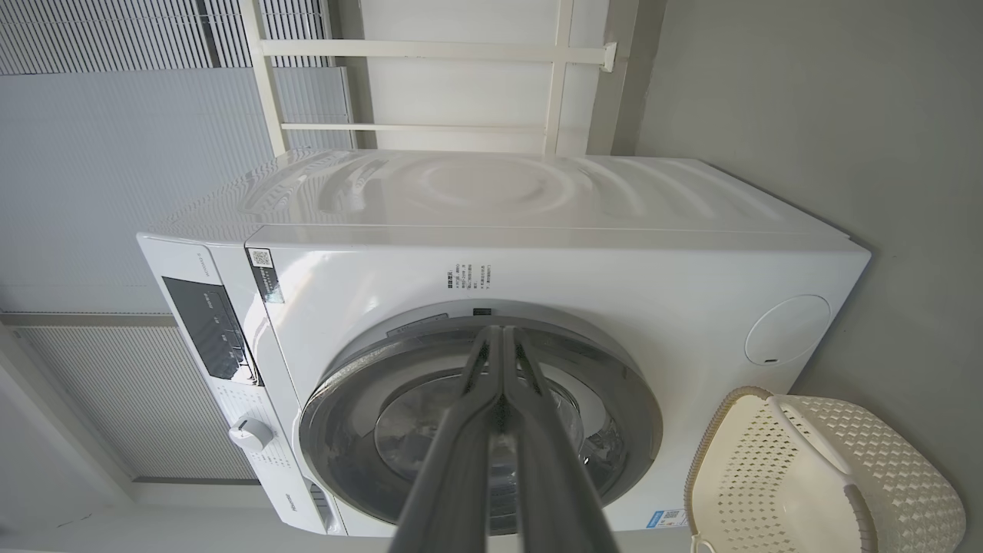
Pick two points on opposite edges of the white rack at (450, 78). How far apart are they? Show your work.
Physical size: about 72.8 cm
Edges: (256, 78), (564, 78)
Size in pixels = 564 - 256 = 308 px
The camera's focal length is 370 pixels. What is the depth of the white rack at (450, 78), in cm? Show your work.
Depth = focal length * physical size / size in pixels = 370 * 72.8 / 308 = 87.5 cm
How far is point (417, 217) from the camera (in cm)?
41.0
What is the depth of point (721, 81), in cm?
63.9
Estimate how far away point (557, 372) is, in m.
0.39
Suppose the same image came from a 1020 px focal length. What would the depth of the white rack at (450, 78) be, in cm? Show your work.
Depth = focal length * physical size / size in pixels = 1020 * 72.8 / 308 = 241.1 cm
